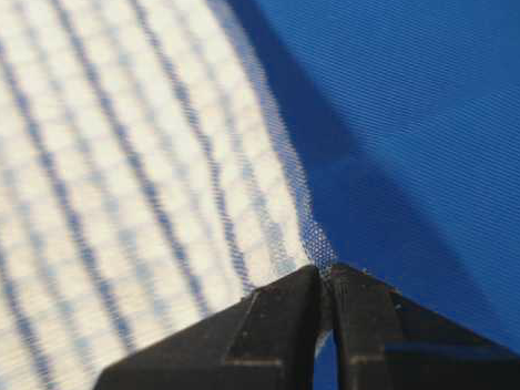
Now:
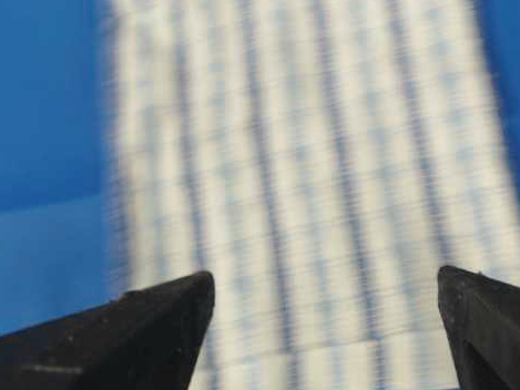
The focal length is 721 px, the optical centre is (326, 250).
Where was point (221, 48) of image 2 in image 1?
out of view
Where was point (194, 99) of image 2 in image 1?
out of view
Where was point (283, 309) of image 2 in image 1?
out of view
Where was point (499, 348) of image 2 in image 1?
on the gripper
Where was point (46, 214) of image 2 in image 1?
out of view
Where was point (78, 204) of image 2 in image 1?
out of view
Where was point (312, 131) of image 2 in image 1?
out of view
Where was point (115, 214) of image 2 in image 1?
out of view
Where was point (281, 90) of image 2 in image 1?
out of view
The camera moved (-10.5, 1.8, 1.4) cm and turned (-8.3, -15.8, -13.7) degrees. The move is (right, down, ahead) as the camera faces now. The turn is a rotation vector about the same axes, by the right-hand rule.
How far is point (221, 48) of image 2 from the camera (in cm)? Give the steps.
Match in image 1: out of view, so can't triangulate
Depth by eye ≈ 25.5 cm
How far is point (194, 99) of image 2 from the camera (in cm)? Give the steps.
Match in image 1: out of view, so can't triangulate
Depth by eye ≈ 25.4 cm
